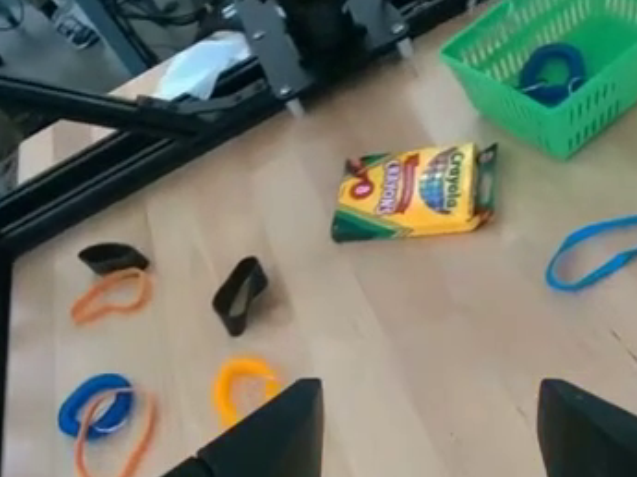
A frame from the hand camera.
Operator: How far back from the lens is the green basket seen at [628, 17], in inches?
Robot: 17.1 in
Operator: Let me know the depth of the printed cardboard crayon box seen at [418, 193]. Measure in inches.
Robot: 16.1 in
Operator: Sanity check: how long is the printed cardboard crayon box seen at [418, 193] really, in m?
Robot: 0.108 m
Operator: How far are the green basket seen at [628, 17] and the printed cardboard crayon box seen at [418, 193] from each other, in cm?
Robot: 20.8 cm
